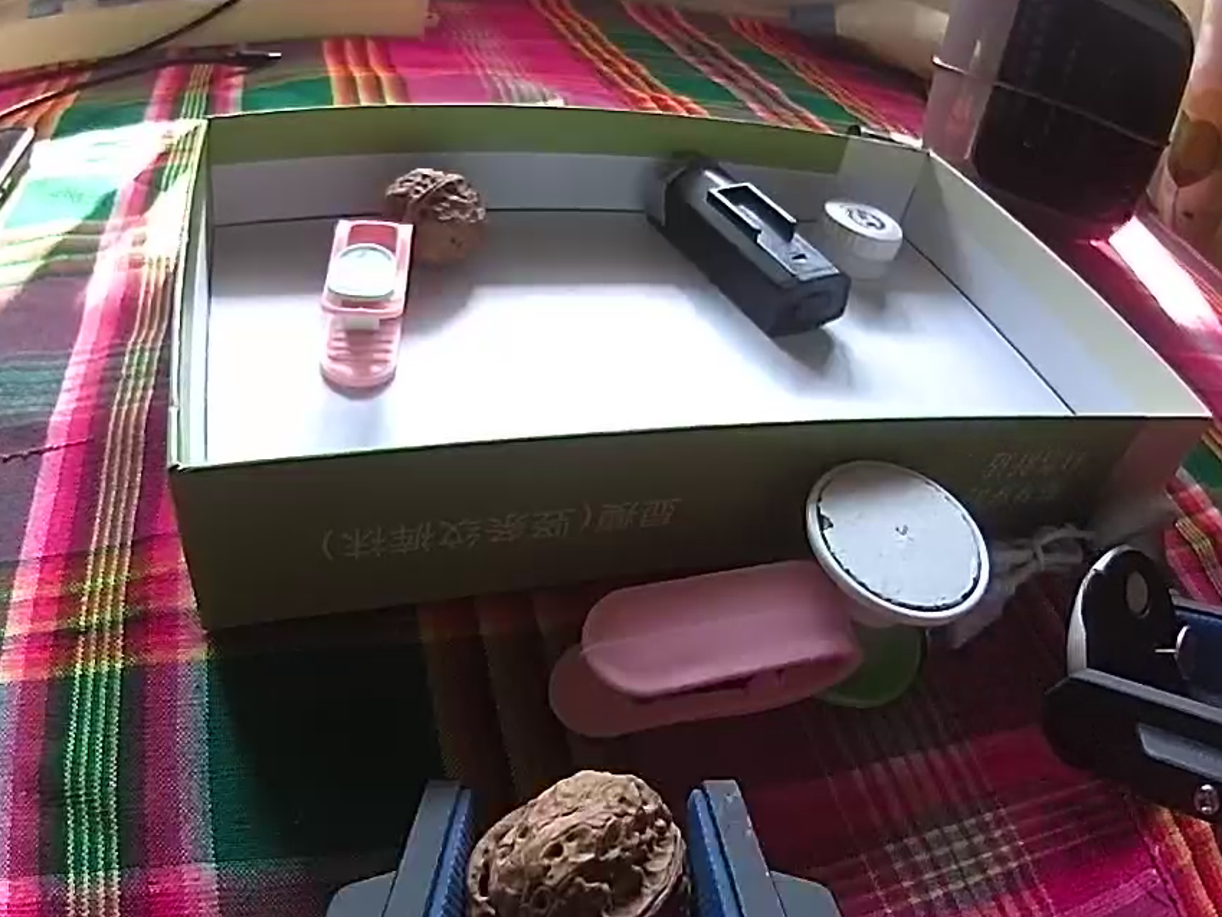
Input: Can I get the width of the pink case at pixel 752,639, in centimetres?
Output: 2.2cm
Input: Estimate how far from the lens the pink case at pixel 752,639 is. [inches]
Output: 5.1in
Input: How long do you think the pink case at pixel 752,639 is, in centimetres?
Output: 4.7cm
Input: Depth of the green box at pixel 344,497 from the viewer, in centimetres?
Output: 12.4cm
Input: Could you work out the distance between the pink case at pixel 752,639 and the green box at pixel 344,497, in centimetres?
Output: 6.3cm
